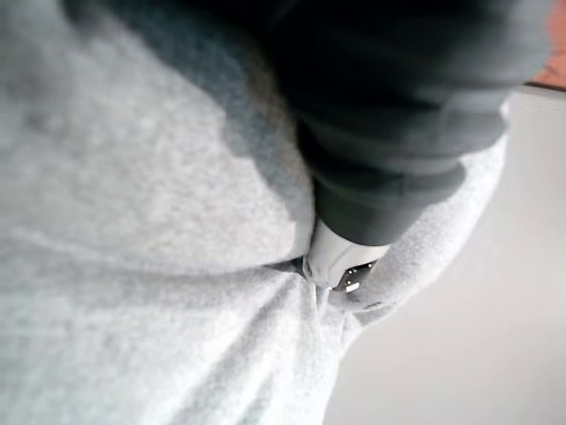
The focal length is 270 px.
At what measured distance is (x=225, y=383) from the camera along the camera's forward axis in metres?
0.075

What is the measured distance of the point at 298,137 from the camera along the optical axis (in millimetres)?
70

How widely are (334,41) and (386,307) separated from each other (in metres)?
0.108

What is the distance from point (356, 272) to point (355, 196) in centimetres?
2.9

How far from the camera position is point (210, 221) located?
64 mm

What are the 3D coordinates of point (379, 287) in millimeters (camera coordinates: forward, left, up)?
(105, -35, -27)

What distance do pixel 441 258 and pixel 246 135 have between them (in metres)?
0.077

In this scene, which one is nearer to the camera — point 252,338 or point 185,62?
point 185,62

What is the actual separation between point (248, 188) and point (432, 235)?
62mm

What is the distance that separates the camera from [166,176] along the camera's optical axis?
0.056 m

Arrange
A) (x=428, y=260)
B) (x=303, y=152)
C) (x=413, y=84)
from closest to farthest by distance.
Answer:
(x=413, y=84), (x=303, y=152), (x=428, y=260)

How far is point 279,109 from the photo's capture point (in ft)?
0.213

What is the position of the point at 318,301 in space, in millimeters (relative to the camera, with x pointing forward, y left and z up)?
(115, -12, -35)

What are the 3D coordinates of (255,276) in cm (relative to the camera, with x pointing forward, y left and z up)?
(7.8, 1.0, -1.7)

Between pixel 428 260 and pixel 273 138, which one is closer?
pixel 273 138

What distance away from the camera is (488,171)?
8.1 centimetres

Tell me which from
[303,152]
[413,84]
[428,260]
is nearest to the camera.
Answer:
[413,84]

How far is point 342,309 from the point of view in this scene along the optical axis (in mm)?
123

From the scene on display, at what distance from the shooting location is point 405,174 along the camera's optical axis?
0.062 m

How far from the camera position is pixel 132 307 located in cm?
6.0

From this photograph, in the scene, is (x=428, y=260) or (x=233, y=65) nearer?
(x=233, y=65)

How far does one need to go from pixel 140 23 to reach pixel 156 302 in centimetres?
5.6

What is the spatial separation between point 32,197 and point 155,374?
4.6 cm
